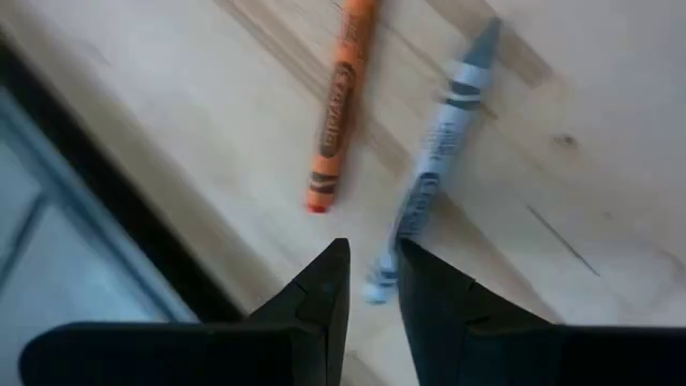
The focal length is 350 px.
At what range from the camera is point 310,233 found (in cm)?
11.8

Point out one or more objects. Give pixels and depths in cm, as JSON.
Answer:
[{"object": "grey crayon", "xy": [438, 150], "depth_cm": 9.6}, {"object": "orange crayon", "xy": [334, 113], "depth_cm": 10.1}]

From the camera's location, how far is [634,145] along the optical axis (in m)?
0.083

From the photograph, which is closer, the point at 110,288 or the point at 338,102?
the point at 338,102

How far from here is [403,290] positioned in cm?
9.2

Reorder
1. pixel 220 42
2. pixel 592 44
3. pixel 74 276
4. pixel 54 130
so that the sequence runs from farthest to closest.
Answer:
pixel 74 276, pixel 54 130, pixel 220 42, pixel 592 44

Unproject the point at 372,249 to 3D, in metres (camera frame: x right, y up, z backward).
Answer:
(0.009, -0.017, -0.112)

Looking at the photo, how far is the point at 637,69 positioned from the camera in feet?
0.261

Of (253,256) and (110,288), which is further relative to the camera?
(110,288)

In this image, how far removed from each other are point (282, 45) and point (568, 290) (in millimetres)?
109

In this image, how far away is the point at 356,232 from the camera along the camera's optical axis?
0.370 feet

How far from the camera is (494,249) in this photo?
0.328 feet

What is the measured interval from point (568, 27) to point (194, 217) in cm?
13.1

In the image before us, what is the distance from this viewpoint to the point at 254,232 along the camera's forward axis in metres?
0.126

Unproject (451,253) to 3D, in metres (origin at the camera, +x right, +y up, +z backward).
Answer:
(0.032, -0.017, -0.104)

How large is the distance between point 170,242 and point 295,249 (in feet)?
0.183

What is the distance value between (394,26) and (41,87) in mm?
146

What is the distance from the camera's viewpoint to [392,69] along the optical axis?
9.7 cm
